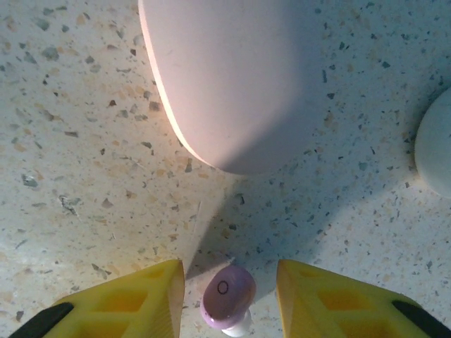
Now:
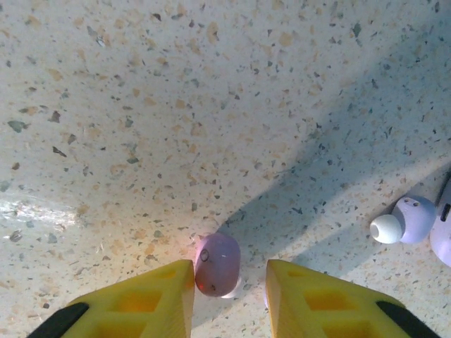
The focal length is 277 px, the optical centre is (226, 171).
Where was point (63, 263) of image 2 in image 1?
out of view
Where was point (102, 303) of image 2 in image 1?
on the gripper
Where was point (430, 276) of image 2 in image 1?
out of view
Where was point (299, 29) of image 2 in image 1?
[395, 271]
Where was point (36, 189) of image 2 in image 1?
out of view
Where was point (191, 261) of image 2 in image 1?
on the gripper
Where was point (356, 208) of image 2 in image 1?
out of view
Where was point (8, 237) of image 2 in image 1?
out of view
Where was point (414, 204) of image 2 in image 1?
out of view
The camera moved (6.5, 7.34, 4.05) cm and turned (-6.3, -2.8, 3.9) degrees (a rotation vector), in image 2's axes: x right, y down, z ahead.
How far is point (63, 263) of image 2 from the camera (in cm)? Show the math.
In image 1: out of view, so can't triangulate
Depth ≈ 9.0 cm
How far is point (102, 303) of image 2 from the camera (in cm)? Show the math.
In image 1: it moves with the camera, so can't triangulate
Depth ≈ 6.3 cm
